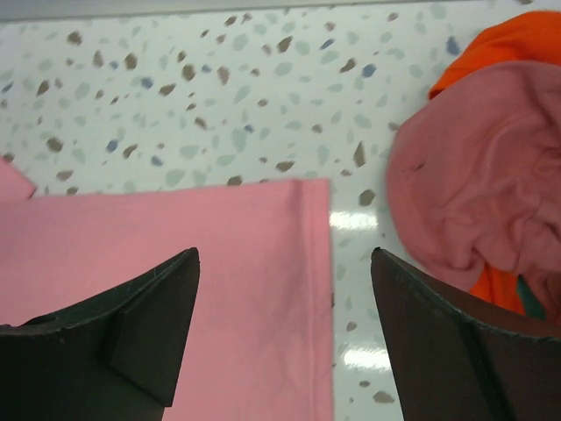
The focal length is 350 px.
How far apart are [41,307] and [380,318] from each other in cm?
40.4

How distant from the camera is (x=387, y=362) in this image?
1.125ft

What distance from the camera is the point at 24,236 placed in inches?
15.35

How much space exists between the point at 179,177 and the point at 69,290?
0.580 ft

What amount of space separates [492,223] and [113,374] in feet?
0.908

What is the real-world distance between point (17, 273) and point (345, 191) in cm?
38.1

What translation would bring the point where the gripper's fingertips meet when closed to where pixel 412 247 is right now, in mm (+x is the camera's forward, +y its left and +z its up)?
(132, -103, -8)

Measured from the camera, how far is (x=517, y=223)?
26.9 centimetres

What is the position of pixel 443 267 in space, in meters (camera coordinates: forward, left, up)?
(0.258, -0.117, -0.039)

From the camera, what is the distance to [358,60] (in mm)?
365

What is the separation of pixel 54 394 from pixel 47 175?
413 millimetres

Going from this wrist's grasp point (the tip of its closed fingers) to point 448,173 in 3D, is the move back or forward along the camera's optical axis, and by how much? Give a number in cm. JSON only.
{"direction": "forward", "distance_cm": 12.1}

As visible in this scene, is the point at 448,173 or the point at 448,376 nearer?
the point at 448,376

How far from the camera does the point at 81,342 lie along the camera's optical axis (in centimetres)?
6.4

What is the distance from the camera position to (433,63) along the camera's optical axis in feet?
1.172

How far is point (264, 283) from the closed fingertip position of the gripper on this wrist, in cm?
21.8

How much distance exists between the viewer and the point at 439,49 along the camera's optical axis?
358 millimetres

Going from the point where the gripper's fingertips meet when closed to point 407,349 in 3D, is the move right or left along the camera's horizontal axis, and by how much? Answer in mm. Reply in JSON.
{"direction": "right", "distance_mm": 38}

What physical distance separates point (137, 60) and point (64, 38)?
3.82 inches

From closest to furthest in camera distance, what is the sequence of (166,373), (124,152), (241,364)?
(166,373)
(241,364)
(124,152)

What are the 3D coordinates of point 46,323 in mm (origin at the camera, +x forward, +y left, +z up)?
(70, 50, -22)

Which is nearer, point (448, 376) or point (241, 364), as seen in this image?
point (448, 376)

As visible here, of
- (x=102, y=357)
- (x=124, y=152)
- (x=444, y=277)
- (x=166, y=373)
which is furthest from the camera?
(x=124, y=152)

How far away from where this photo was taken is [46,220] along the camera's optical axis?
389 mm

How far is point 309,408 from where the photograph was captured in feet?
1.140

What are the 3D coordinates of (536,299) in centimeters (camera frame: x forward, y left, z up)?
(31.4, -22.9, -7.7)

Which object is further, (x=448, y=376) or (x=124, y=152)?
(x=124, y=152)
